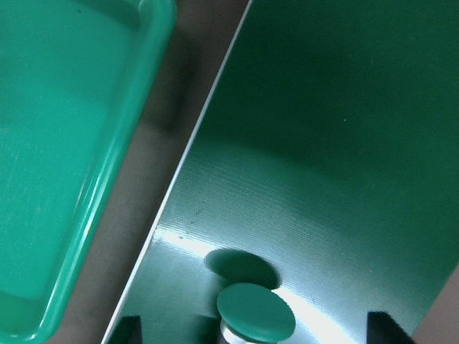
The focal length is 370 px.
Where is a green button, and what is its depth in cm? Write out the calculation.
Location: (251, 310)
Edges: (223, 290), (289, 336)
Apparent size = √((289 - 223)² + (336 - 290)²) = 80 px
Real size ≈ 3.6 cm
Distance from the camera = focal length · real size / apparent size = 370 · 3.6 / 80 = 16.6 cm
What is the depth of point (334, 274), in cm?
18.8
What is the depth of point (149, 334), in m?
0.192
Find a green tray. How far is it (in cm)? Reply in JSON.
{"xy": [64, 67], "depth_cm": 22.2}
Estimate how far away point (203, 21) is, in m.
0.221
